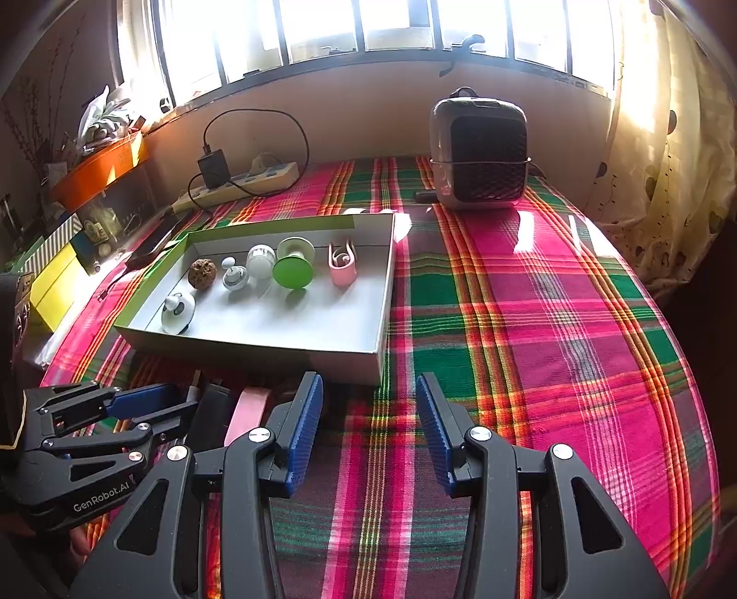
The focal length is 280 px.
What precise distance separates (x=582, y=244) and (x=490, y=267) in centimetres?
13.9

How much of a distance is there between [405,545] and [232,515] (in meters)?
0.10

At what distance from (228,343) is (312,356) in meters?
0.05

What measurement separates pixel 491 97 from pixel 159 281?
0.59 meters

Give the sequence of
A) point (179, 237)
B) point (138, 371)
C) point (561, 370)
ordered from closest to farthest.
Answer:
point (561, 370), point (138, 371), point (179, 237)

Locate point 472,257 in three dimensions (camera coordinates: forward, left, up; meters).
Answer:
(0.240, -0.096, 0.046)

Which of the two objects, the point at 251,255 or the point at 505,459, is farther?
the point at 251,255

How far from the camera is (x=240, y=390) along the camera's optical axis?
17.0 centimetres

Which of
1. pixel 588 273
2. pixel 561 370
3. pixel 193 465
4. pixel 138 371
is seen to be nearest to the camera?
pixel 193 465

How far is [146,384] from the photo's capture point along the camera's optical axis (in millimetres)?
179

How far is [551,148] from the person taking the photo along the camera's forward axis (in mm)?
422

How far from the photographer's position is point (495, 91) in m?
0.36

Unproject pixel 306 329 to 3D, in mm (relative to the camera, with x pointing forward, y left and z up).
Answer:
(202, 43, -15)

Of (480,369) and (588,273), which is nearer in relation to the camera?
(480,369)

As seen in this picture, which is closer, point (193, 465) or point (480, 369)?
point (193, 465)

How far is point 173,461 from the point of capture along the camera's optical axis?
0.192 ft

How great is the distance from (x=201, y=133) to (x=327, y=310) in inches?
21.45

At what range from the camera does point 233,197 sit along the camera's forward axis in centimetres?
42.8

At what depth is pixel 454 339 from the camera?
181 millimetres

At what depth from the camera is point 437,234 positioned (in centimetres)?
27.3

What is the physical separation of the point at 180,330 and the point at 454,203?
0.30 metres

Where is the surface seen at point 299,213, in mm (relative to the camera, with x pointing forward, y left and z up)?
(343, 86, 122)

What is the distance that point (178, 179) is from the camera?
50.9 centimetres
